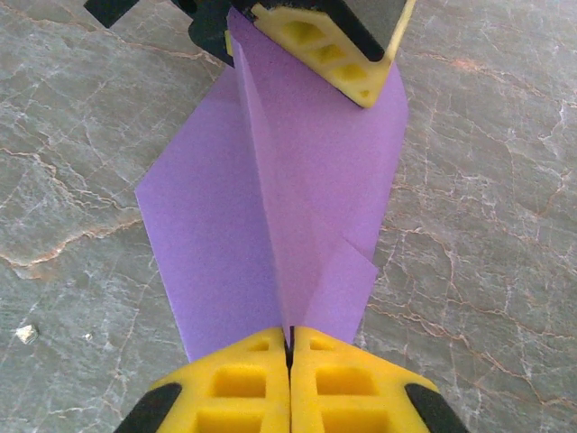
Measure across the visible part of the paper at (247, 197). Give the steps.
Actual size ≈ 9.5 cm
Edges: (153, 165), (375, 242)
Size in pixels = √((375 − 153)² + (242 − 165)²) = 235 px
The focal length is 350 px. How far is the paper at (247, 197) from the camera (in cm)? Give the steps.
Distance = focal length × actual size ÷ size in pixels = 350 × 9.5 ÷ 235 = 14.1 cm
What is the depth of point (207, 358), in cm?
7.4
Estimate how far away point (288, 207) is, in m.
0.13
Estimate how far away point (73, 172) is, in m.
0.14
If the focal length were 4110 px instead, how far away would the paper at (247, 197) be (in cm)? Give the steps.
Distance = focal length × actual size ÷ size in pixels = 4110 × 9.5 ÷ 235 = 166.1 cm
